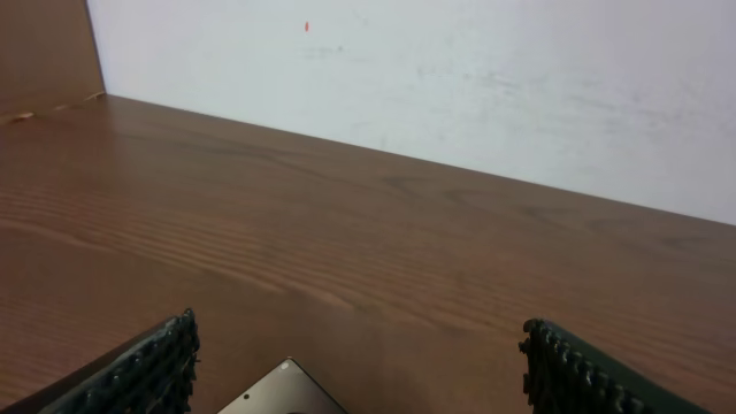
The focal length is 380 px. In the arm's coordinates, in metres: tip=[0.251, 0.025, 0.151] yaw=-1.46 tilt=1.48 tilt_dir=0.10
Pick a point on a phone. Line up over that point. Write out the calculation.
Phone: pixel (288, 392)
Going straight down, the gripper lands: below the picture
Error right in the picture ≈ -0.028 m
Error up in the picture ≈ 0.081 m
Picture right, in the arm's axes = (cos(yaw), sin(yaw)) = (cos(-1.46), sin(-1.46)) = (0.111, -0.994)
Picture up, in the arm's axes = (-sin(yaw), cos(yaw)) = (0.994, 0.111)
Move = error right · picture right + error up · picture up = -0.028 · (0.111, -0.994) + 0.081 · (0.994, 0.111) = (0.077, 0.037) m
New position = tip + move = (0.251, 0.025) + (0.077, 0.037) = (0.328, 0.062) m
Length of the move = √(0.077² + 0.037²) = 0.085 m
Lined up before the move (within 0.02 m)? 0.085 ≥ 0.02, so no
